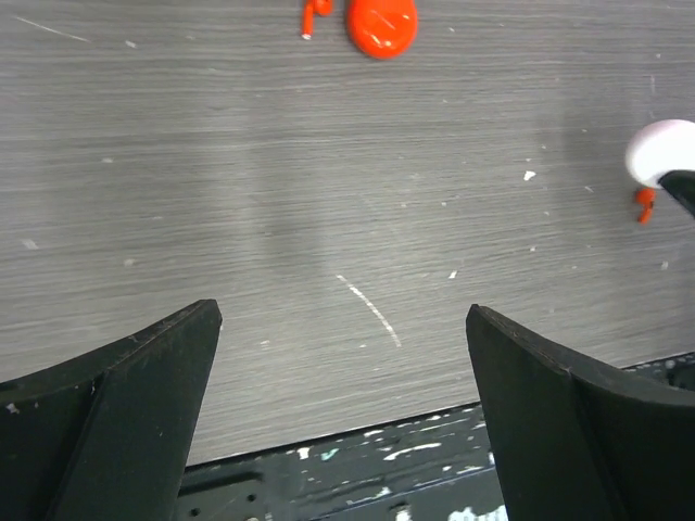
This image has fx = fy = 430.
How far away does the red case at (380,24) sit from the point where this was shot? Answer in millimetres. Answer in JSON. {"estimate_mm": 284}
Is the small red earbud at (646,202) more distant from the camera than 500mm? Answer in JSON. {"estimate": false}
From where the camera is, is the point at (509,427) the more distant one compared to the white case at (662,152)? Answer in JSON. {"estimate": false}
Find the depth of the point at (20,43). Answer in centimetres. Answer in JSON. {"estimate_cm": 24.4}
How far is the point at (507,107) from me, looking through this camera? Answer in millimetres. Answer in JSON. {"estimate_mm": 342}
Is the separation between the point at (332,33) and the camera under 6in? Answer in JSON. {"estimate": false}
